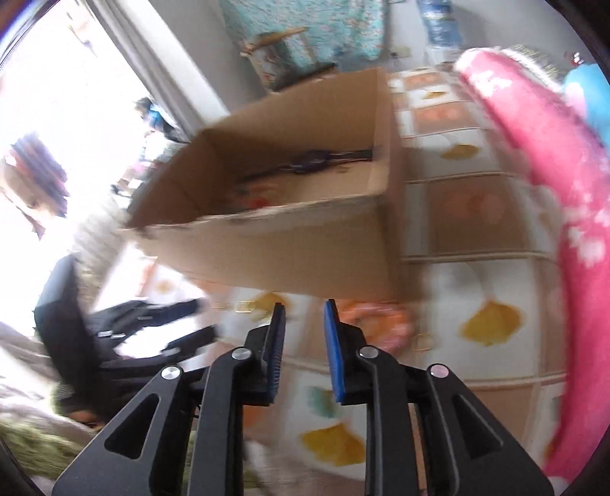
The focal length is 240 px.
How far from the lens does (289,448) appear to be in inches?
5.16

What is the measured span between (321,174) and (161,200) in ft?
0.751

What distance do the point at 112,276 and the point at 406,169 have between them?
7.821ft

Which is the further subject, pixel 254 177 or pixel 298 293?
pixel 254 177

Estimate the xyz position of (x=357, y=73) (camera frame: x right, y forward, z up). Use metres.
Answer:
(0.060, 0.197, 0.196)

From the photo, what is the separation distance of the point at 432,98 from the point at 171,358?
0.511m

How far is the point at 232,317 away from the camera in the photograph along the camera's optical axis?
226 millimetres

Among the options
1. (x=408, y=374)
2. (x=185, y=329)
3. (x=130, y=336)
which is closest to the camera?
(x=408, y=374)

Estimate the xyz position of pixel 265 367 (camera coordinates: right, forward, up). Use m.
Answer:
(-0.013, 0.074, -0.040)

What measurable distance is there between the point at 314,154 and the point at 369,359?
0.288 metres

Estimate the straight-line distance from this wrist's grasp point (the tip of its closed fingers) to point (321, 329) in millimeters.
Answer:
60

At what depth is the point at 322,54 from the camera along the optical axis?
129.7cm

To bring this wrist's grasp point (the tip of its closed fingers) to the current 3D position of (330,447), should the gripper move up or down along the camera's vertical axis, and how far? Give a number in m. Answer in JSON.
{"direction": "down", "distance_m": 0.102}

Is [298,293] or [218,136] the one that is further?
[218,136]

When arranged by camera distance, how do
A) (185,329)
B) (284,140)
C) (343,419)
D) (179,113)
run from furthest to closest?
(179,113) > (284,140) > (185,329) > (343,419)

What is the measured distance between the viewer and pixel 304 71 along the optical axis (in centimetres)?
108.2

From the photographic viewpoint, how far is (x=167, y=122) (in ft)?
4.629

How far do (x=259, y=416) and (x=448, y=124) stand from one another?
1.327ft

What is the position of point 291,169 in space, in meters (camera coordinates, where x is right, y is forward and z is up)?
(-0.014, 0.314, 0.116)

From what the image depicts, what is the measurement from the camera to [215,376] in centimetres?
6.3

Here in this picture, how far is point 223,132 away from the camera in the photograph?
0.322 metres

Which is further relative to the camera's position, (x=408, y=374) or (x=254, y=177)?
(x=254, y=177)

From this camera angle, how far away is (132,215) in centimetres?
24.7

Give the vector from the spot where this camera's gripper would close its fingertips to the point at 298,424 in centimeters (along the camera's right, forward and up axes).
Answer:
(-0.4, 1.2, -9.2)

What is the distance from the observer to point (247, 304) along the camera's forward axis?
0.226 metres

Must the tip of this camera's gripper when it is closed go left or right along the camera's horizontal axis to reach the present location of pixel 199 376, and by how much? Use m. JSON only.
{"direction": "left", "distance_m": 0.038}

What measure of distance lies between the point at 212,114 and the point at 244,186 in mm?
1526
